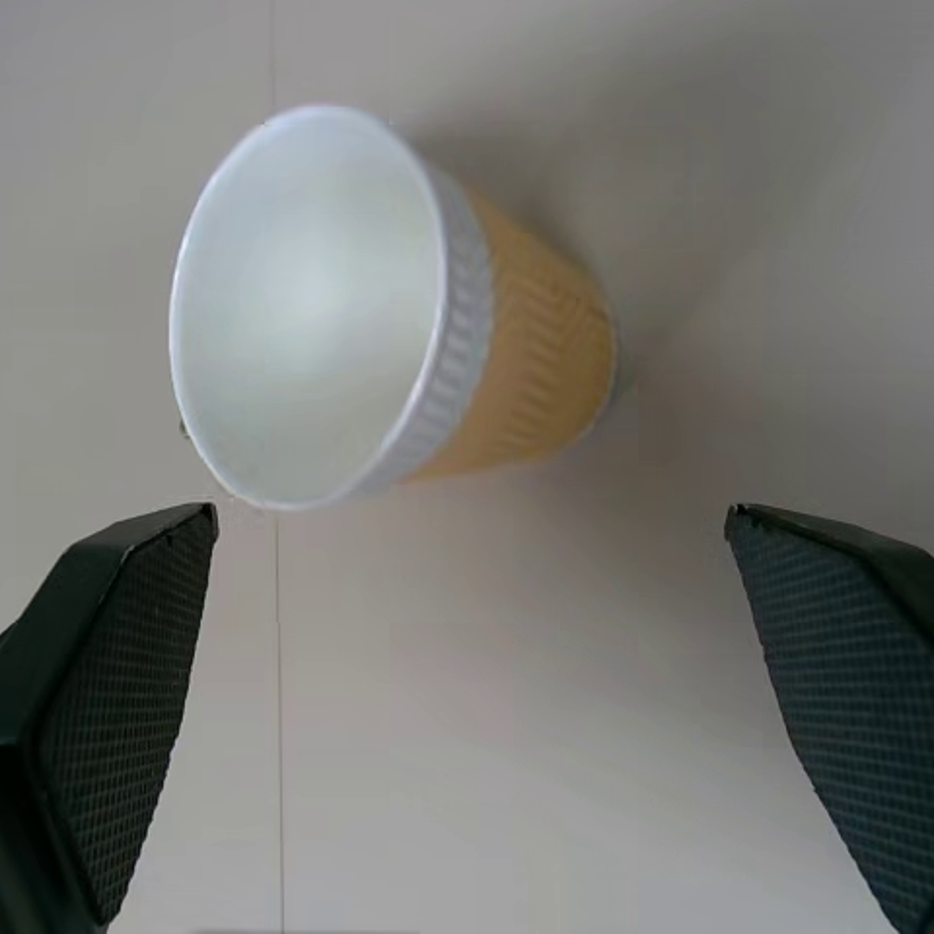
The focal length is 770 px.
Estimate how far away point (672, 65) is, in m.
0.18
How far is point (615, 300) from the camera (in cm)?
19.2
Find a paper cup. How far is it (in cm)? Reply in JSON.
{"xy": [464, 345], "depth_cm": 12.8}
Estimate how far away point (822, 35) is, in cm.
16.1
